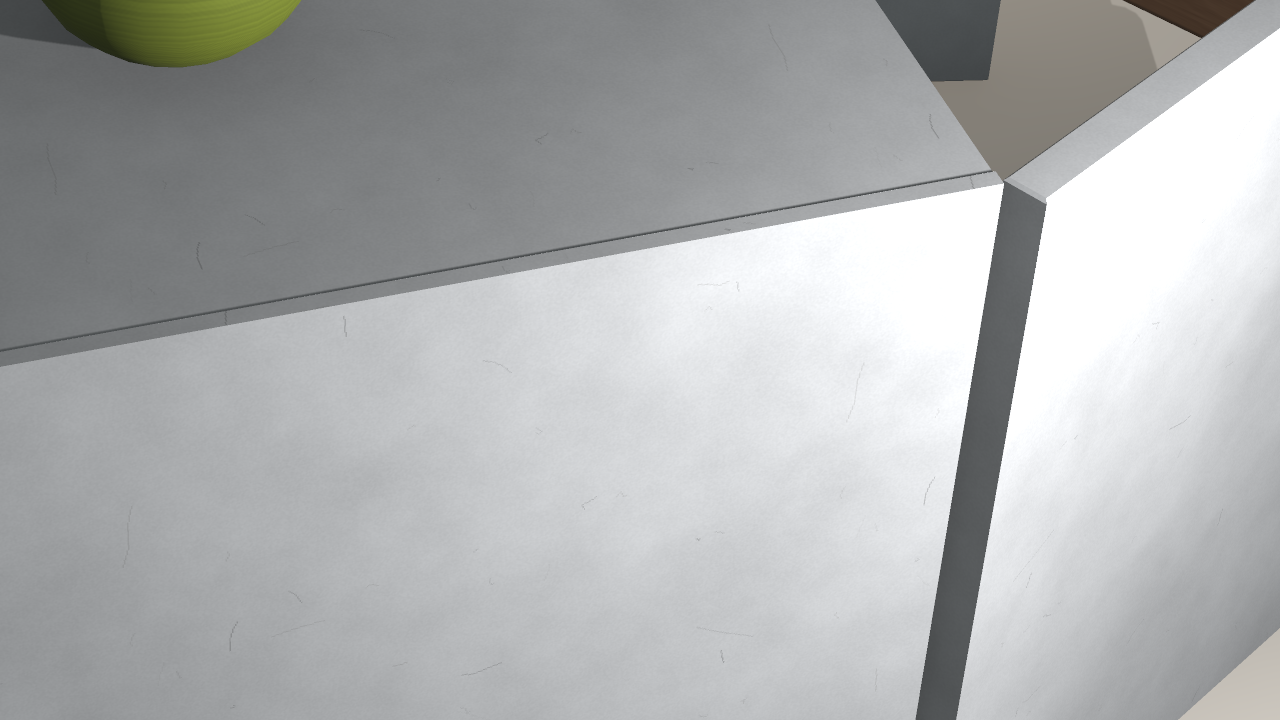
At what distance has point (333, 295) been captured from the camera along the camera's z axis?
2.937 ft

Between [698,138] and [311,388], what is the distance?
124 mm

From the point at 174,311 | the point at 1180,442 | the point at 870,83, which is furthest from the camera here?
the point at 1180,442

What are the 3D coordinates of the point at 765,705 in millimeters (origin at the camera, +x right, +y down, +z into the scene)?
(36, 98, 1048)

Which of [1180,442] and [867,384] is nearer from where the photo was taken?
[867,384]

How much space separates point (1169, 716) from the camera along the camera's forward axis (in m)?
1.213

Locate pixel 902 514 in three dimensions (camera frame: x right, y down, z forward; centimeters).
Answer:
(7.2, 4.2, 101.5)

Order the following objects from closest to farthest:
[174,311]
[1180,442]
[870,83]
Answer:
[174,311]
[870,83]
[1180,442]

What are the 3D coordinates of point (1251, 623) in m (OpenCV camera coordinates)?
(0.203, 0.088, 1.231)

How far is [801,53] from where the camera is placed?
98.3 cm

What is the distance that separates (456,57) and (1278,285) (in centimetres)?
27.5

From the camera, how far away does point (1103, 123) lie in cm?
96.8

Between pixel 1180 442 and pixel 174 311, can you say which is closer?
pixel 174 311

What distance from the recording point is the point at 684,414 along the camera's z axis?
0.959 metres

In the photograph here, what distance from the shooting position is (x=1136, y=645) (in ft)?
3.789

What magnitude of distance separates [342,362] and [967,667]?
240mm

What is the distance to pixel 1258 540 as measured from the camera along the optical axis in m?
1.196

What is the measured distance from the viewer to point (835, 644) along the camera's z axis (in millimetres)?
1041

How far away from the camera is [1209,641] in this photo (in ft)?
3.960

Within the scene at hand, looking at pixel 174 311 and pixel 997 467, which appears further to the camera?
pixel 997 467

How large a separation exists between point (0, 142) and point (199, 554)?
0.115 meters

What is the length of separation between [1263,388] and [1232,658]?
13.7cm

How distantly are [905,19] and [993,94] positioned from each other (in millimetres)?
52
